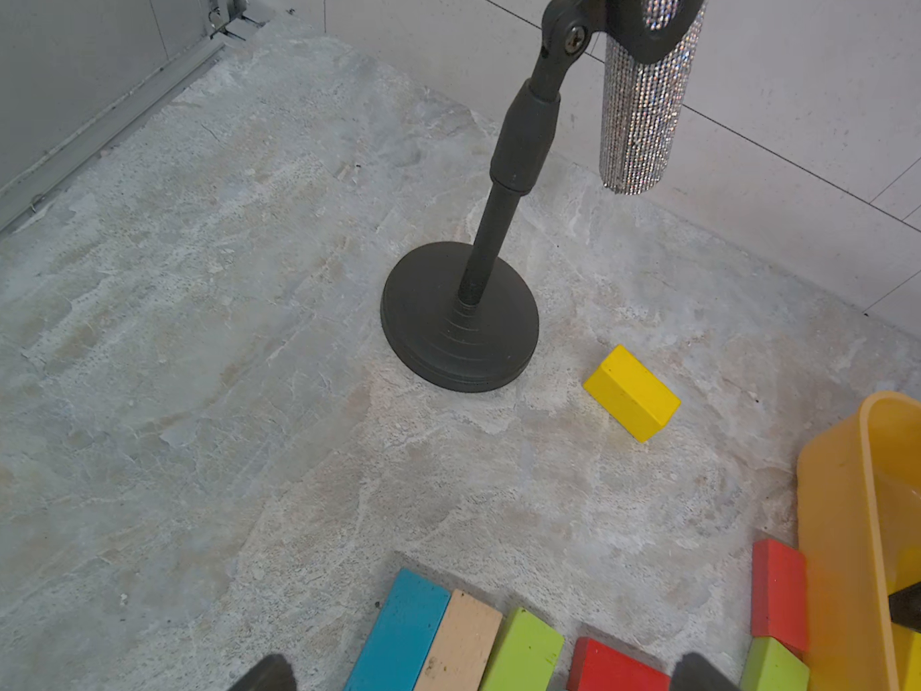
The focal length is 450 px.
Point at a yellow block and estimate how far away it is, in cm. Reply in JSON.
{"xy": [630, 392], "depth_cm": 29.6}
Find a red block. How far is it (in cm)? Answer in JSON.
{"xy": [617, 685], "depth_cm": 23.1}
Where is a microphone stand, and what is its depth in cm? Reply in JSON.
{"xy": [460, 311], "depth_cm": 29.3}
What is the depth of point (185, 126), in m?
0.319
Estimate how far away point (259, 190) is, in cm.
31.3
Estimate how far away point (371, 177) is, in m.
0.347
